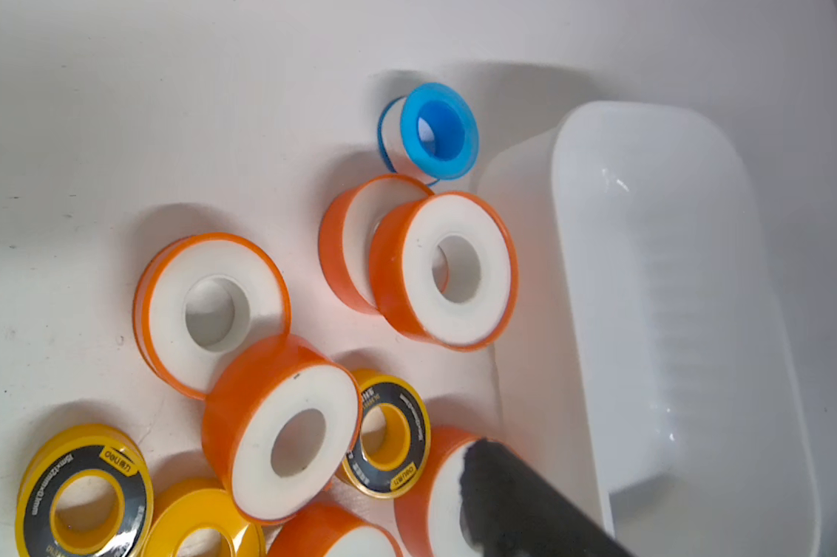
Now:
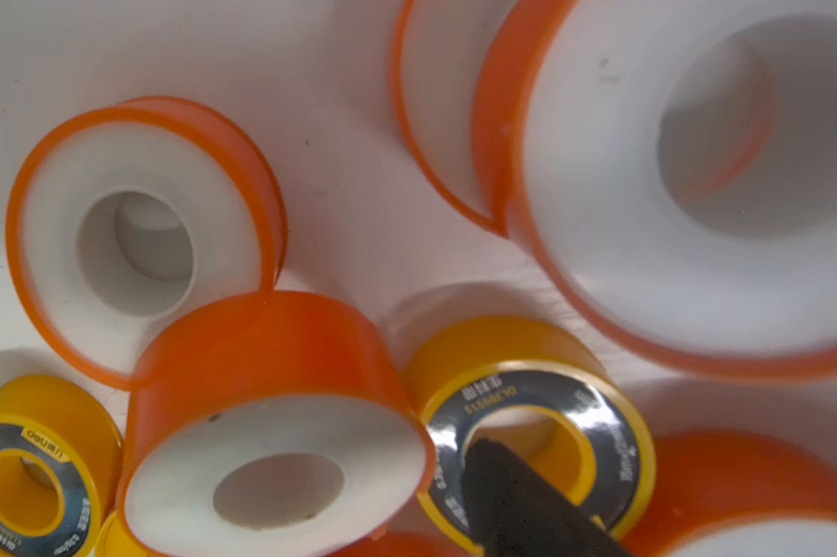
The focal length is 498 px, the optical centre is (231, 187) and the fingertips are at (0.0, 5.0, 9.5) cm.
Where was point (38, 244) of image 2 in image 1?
[159, 305]
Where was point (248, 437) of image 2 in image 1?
[302, 394]
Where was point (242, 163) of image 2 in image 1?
[274, 271]
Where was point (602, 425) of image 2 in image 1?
[412, 412]
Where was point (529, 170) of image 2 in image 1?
[400, 273]
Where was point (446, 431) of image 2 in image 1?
[356, 420]
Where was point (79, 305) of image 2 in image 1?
[179, 344]
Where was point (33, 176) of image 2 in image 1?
[168, 263]
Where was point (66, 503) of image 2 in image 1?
[124, 512]
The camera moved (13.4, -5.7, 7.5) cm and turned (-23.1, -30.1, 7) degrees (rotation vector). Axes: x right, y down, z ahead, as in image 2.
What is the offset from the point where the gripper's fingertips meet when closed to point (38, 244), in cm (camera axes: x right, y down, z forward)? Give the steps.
Match in image 1: (159, 305)
Lens distortion: small
Corrected for the turn = (159, 305) rotated by (23.1, 30.1, -7) degrees = (436, 89)
Parallax in x = 436 - 38 = 398 px
Pixels from centre = 436 - 231 = 205 px
Depth = (focal length * move right - pixels from centre * move ahead) / parallax = (498 * 13.4 - 205 * 7.5) / 398 = (6673.2 - 1537.5) / 398 = 5135.7 / 398 = 12.9 cm
Right of the camera = (x - centre x) * depth / focal length = (38 - 231) * 12.9 / 498 = -5.0 cm
Down from the camera = (y - centre y) * depth / focal length = (244 - 187) * 12.9 / 498 = 1.5 cm
Offset = (right, down, depth) - fingertips = (-5.0, 1.5, 12.9) - (0.0, 5.0, 9.5) = (-5.0, -3.5, 3.4) cm
Is that point where the fingertips would close? no
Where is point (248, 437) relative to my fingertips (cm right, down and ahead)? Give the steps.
Match in image 1: (302, 394)
Lens distortion: small
Corrected for the turn = (302, 394) rotated by (23.1, 30.1, -7) degrees = (622, 172)
Parallax in x = 622 - 248 = 374 px
Pixels from centre = 622 - 231 = 391 px
Depth = (focal length * move right - pixels from centre * move ahead) / parallax = (498 * 13.4 - 391 * 7.5) / 374 = (6673.2 - 2932.5) / 374 = 3740.7 / 374 = 10.0 cm
Right of the camera ≈ 0.3 cm
Down from the camera ≈ 4.7 cm
Offset = (right, down, depth) - fingertips = (0.3, 4.7, 10.0) - (0.0, 5.0, 9.5) = (0.3, -0.3, 0.5) cm
Is that point where the fingertips would close? maybe
